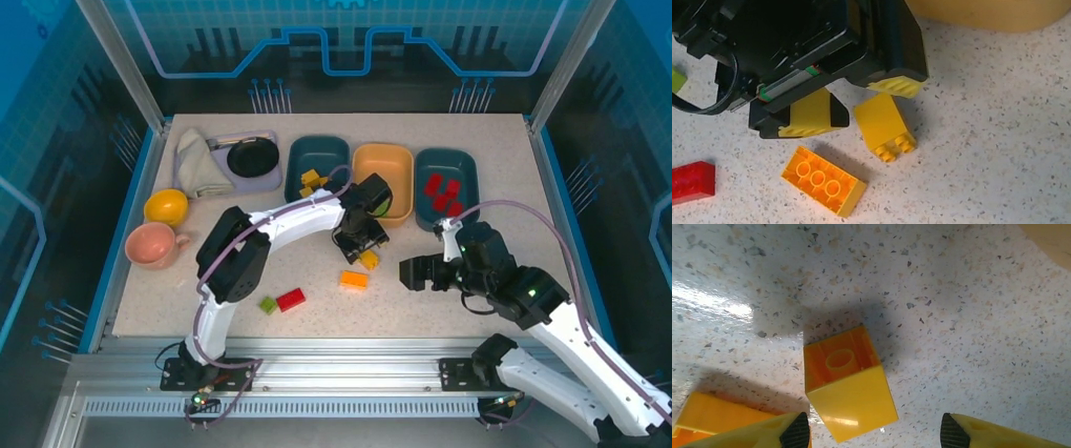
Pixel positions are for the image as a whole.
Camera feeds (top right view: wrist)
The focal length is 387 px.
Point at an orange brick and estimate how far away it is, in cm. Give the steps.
Position in the image: (824, 180)
Edges: (790, 161), (857, 203)
Size in the image = sqrt((857 - 790)^2 + (203 - 161)^2) = 79 px
Physical size ≈ 6.7 cm
Depth = focal length * physical size / size in the image = 387 * 6.7 / 79 = 32.8 cm
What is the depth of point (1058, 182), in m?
0.252
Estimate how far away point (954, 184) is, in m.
0.280
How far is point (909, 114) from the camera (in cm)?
30.9
